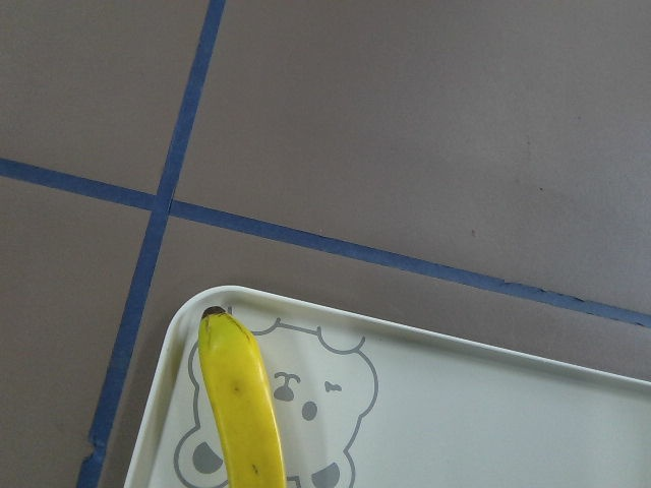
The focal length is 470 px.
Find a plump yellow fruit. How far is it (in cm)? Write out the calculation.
Pixel: (236, 380)
Opposite edges: (212, 406), (270, 392)
Apparent size = √((270 − 212)² + (406 − 392)²) = 60 px
Real size ≈ 2.9 cm
Distance = focal length × real size / apparent size = 470 × 2.9 / 60 = 22.7 cm
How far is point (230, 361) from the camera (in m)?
0.235
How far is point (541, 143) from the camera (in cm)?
36.5
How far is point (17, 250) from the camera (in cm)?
25.4
